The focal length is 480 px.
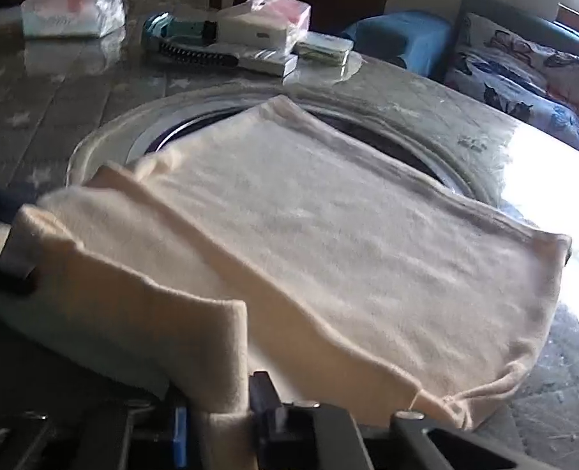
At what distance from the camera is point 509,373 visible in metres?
0.214

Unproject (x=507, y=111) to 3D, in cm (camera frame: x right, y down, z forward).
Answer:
(79.8, -45.0, 155.2)

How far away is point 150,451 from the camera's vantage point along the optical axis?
83 mm

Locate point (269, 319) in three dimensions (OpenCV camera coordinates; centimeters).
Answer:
(-0.8, 3.5, 19.6)

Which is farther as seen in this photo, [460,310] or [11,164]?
[11,164]

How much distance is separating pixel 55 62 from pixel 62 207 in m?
0.344

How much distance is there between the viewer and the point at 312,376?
0.572 feet

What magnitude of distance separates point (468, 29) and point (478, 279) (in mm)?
1822

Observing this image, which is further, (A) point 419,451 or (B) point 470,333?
(B) point 470,333

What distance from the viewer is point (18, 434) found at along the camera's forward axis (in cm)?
7.0

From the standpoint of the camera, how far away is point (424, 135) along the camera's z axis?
449 millimetres

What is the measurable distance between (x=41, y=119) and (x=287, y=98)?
0.734ft

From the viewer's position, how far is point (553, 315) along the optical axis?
10.13 inches

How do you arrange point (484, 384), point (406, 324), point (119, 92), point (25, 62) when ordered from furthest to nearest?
1. point (25, 62)
2. point (119, 92)
3. point (406, 324)
4. point (484, 384)

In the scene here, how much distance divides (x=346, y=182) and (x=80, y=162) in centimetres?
19.6

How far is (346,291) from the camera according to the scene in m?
0.256

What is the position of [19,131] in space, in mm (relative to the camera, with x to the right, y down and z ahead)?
(-223, -92, 346)

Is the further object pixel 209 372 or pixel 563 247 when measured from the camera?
pixel 563 247

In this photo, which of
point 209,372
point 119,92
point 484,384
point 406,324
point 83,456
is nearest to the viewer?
point 83,456

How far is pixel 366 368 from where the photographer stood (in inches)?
6.80

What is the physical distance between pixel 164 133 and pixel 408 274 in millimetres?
225

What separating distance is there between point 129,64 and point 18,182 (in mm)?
251

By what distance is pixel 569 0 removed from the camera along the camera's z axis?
1.982 m
